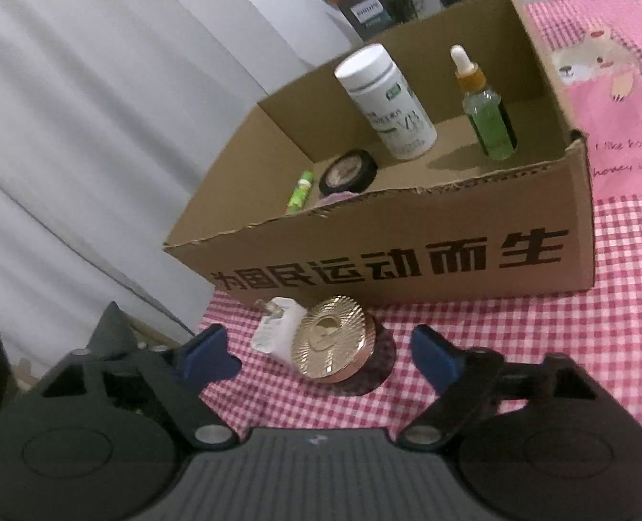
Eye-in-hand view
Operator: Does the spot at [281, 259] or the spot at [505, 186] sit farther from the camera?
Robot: spot at [281, 259]
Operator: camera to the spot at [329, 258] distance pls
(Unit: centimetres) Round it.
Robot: 21
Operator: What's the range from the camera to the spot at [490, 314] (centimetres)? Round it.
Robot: 20
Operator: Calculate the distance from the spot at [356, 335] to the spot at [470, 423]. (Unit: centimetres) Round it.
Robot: 14
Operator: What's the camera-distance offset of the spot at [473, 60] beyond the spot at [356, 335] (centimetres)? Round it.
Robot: 6
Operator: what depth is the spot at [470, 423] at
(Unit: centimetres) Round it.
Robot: 6
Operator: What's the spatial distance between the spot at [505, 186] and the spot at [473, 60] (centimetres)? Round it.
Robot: 22
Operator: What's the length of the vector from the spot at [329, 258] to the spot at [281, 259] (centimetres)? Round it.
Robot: 4
